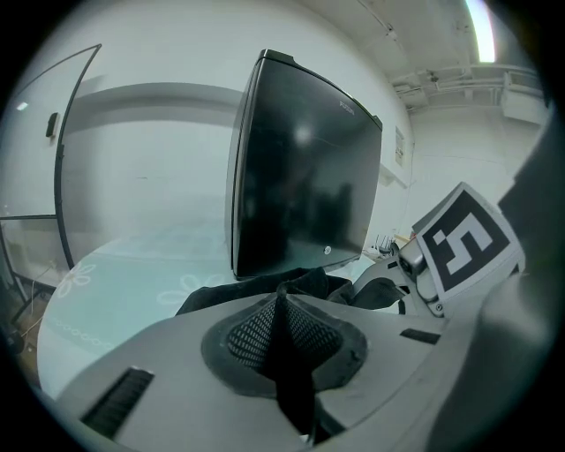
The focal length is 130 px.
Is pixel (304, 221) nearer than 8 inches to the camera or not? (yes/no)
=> No.
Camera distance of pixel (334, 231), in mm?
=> ~307 millimetres.
